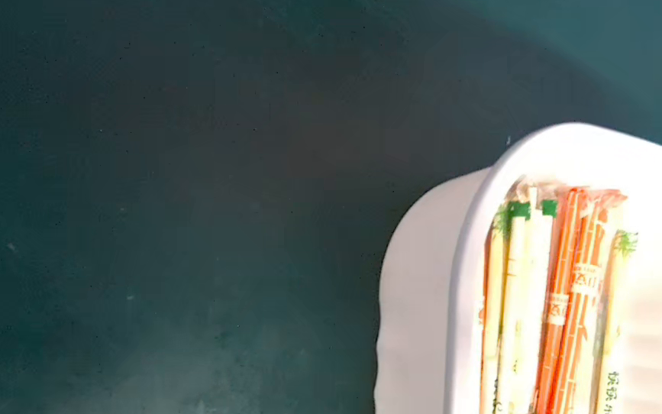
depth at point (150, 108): 156 millimetres
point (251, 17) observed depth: 166 millimetres
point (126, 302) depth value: 153 millimetres
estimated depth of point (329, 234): 174 millimetres
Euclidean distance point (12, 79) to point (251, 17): 58 millimetres
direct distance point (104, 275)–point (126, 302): 8 millimetres
